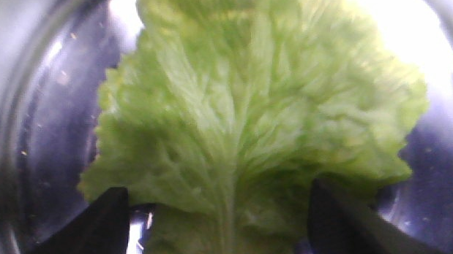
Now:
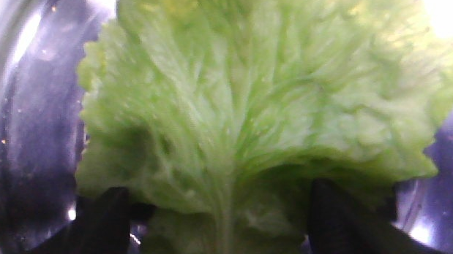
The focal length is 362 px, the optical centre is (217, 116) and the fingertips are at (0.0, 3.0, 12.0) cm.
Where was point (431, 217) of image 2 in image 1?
[413, 222]
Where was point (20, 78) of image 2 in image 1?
[41, 96]
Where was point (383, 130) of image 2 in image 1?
[362, 133]
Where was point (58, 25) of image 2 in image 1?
[76, 50]
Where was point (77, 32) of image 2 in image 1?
[93, 56]
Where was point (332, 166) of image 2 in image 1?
[321, 171]
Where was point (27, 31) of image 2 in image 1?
[50, 55]
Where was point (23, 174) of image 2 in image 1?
[41, 182]
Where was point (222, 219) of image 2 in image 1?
[225, 215]
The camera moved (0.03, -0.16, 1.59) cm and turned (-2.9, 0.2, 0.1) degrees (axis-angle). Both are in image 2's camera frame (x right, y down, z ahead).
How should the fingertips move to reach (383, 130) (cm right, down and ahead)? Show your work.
Match in image 1: (362, 133)
Lens distortion: small
Without the rotation = (362, 133) rotated by (2.9, -0.2, -0.1) degrees = (360, 114)
Shift in x = 360 - 383 = -23 px
Pixels from centre = 360 - 217 = 143 px
Depth = (focal length * move right - pixels from centre * move ahead) / shift = (362 * 0.03 - 143 * 1.59) / (-23) = (10.86 - 227.37) / (-23) = -216.51 / (-23) = 9.4 cm
Right of the camera = (x - centre x) * depth / focal length = (383 - 217) * 9.4 / 362 = 4.3 cm
Down from the camera = (y - centre y) * depth / focal length = (130 - 116) * 9.4 / 362 = 0.4 cm
Offset = (right, down, depth) - fingertips = (4.3, 0.4, 9.4) - (0.0, 3.0, 12.0) = (4.3, -2.6, -2.6) cm
Between the fingers? no
